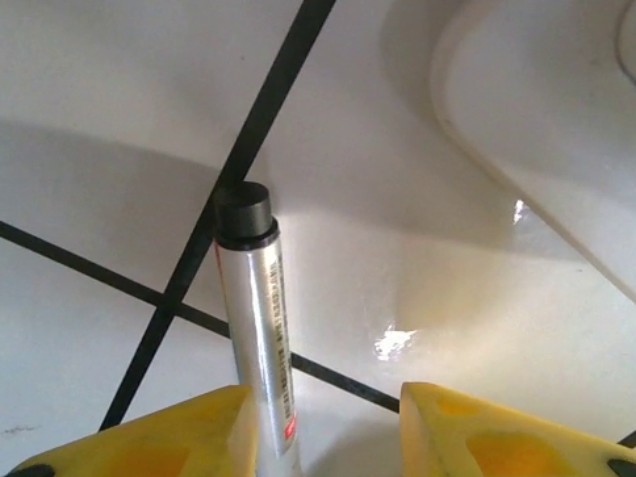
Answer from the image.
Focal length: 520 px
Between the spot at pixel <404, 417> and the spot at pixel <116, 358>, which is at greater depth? My answer is the spot at pixel <116, 358>.
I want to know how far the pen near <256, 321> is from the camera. Close to 89 mm.
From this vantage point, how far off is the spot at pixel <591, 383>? Estimated at 104 mm.
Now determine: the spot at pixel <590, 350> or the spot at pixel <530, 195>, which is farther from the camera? Looks like the spot at pixel <590, 350>.
